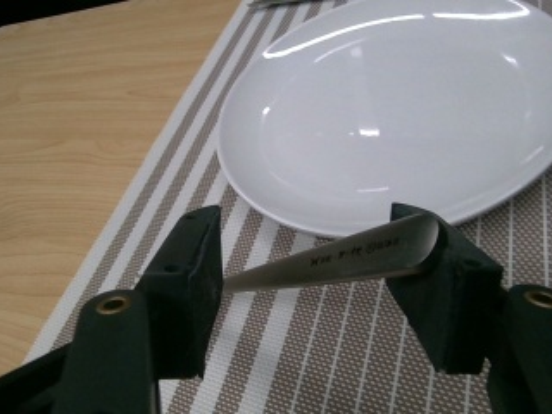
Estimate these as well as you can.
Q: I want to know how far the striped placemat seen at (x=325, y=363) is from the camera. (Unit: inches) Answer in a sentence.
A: The striped placemat seen at (x=325, y=363) appears at a camera distance of 6 inches.
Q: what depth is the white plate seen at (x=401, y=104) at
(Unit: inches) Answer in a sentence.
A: From the viewpoint of this photo, the white plate seen at (x=401, y=104) is 9 inches away.
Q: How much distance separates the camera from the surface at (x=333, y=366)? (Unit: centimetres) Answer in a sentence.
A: The distance between the lens and the surface at (x=333, y=366) is 16 centimetres.
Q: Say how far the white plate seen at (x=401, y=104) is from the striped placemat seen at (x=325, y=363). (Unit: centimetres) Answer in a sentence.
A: The distance of the white plate seen at (x=401, y=104) from the striped placemat seen at (x=325, y=363) is about 16 centimetres.
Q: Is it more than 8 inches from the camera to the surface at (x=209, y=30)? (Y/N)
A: Y
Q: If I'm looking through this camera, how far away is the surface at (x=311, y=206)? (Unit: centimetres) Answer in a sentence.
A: The range from the camera to the surface at (x=311, y=206) is 20 centimetres.
